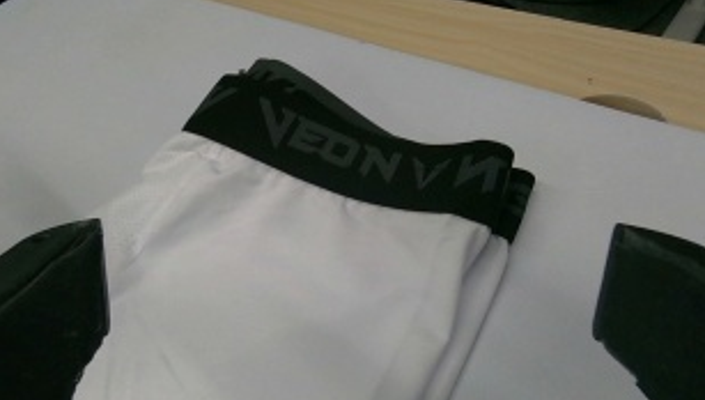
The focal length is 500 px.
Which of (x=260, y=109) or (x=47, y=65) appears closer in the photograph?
(x=260, y=109)

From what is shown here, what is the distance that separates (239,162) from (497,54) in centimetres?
19.5

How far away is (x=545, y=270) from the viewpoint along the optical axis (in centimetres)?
19.6

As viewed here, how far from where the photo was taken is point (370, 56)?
0.310m

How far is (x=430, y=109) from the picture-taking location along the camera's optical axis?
0.269 meters

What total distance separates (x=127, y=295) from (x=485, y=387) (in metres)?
0.152

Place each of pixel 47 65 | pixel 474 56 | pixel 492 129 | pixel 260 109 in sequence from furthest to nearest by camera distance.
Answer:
pixel 47 65, pixel 474 56, pixel 492 129, pixel 260 109

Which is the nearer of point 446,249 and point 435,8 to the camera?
point 446,249

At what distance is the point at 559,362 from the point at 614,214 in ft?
0.227

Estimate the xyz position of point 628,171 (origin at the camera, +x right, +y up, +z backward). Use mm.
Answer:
(116, 12, -223)

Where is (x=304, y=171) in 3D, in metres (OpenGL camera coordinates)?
(-0.021, 0.012, -0.216)

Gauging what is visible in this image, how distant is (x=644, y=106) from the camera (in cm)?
28.0

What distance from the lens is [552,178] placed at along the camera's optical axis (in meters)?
0.226

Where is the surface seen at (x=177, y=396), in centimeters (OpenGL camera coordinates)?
(-6.6, -7.4, -18.1)

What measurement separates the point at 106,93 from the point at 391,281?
0.250m

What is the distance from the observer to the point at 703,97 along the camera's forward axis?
27.7 cm

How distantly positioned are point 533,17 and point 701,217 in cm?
19.5

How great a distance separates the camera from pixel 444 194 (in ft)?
0.651

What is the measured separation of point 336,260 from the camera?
8.24 inches

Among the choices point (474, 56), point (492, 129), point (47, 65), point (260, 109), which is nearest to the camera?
point (260, 109)

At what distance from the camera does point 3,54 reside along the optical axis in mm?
403

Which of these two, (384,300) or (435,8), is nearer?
(384,300)

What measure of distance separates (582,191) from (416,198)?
0.072m
